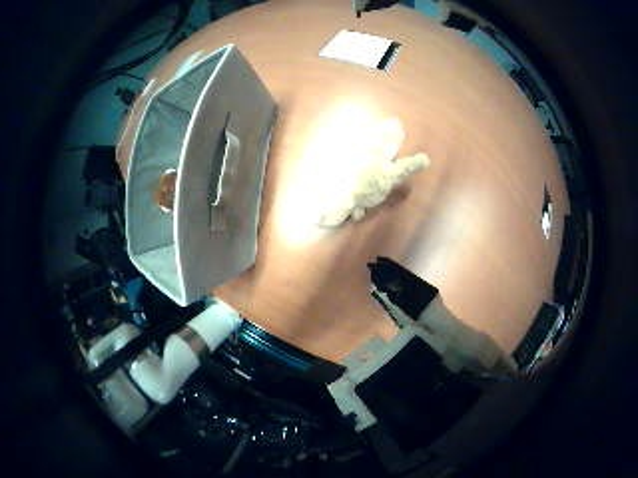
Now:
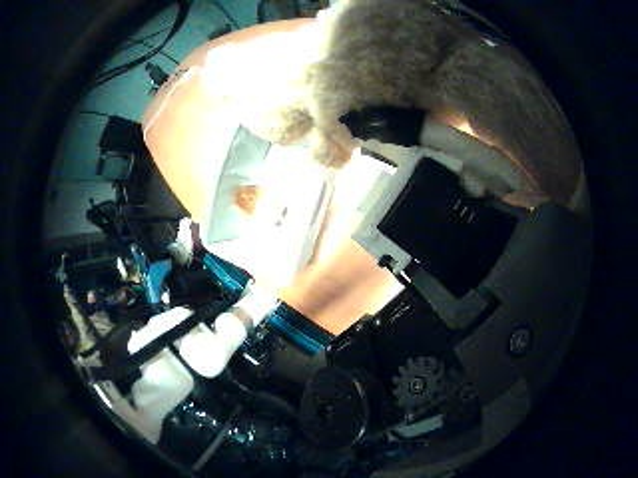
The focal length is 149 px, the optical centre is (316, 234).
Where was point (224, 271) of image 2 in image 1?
hidden
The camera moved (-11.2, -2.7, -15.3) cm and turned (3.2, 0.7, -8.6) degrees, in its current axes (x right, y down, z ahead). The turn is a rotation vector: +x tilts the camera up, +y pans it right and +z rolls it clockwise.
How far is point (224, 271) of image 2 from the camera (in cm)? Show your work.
In image 1: hidden, so can't triangulate
Estimated depth ≈ 54.7 cm
